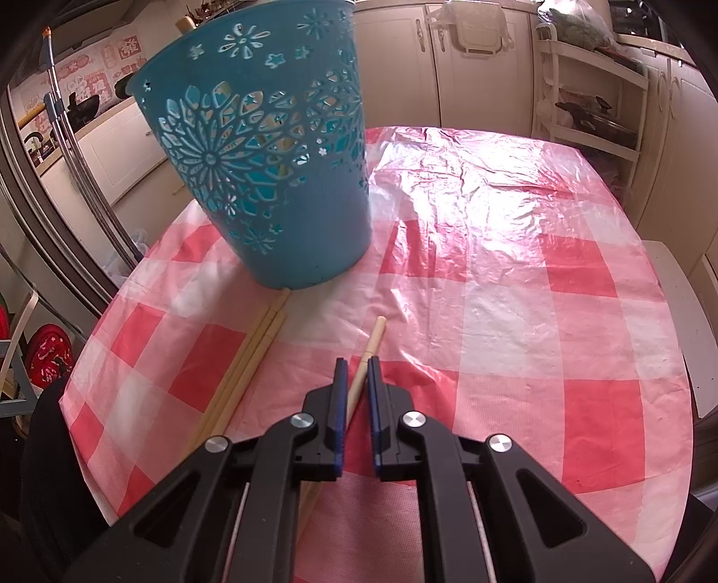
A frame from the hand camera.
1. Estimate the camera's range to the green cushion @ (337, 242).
I can't spot any green cushion.
2. Give a pixel on the table, and its distance along the optical axis in cm.
(516, 269), 15.0cm
